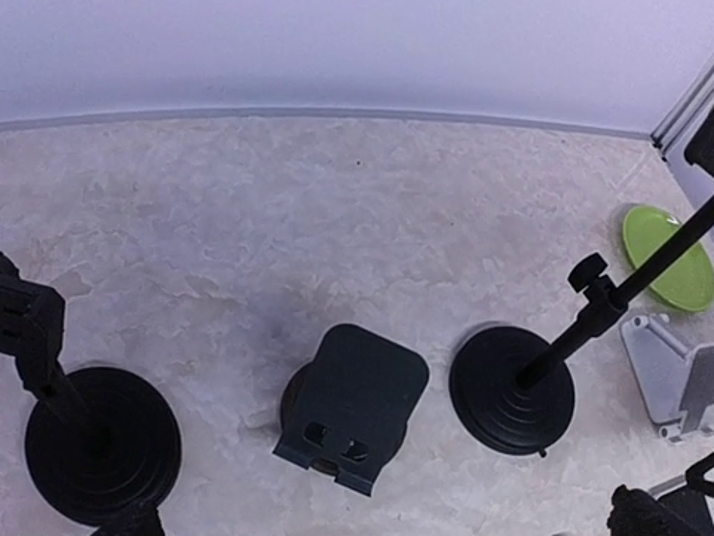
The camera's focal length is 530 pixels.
1. Is distance camera to the green dish at 689,279 smaller than 1 m?
Yes.
2. Camera distance of the spot at 43,156 (meters)?
It's roughly 0.439 m from the lens.
3. Can you tell me which is farther away, the spot at 256,57 or the spot at 637,128?
The spot at 637,128, I'd say.
4. How far from the camera would you say the spot at 554,483 is (meters)?
Maybe 0.378 m.
5. Length of the straight line joining the spot at 43,156 and the green dish at 689,279 (meters)?
0.722 m or so.
